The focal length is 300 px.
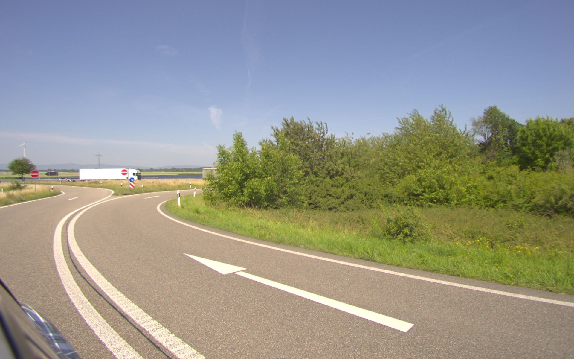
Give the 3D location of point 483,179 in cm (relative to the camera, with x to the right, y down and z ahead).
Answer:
(1544, 10, 2290)

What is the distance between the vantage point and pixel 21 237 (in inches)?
334

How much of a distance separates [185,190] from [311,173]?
27373 millimetres

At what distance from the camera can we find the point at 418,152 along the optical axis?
83.9ft

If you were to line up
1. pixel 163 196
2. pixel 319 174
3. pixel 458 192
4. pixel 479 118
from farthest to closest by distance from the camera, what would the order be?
pixel 479 118
pixel 163 196
pixel 319 174
pixel 458 192

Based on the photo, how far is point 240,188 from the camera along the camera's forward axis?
17.5 m

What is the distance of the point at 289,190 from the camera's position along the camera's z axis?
17746mm

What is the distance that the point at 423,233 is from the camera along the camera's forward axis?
25.1ft

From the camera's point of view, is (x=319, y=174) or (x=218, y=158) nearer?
(x=218, y=158)

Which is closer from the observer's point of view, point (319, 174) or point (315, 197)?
point (315, 197)

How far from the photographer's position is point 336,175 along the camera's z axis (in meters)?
27.7

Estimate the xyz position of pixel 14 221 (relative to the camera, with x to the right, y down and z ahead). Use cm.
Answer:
(-1068, 168, 1189)

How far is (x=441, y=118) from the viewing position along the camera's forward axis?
94.0ft

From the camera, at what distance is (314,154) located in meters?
27.7

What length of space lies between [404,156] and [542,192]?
11.3m

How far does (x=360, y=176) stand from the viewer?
87.1ft

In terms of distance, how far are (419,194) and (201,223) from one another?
16.8 metres

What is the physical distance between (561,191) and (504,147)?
52656mm

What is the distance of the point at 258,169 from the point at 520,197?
18.6 meters

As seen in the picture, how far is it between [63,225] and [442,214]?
58.5ft

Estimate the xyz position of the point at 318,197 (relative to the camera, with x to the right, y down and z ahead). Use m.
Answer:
(2.78, 1.43, 23.04)

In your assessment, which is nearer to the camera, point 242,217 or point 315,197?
point 242,217

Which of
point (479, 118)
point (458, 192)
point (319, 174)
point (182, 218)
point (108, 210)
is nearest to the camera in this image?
point (182, 218)
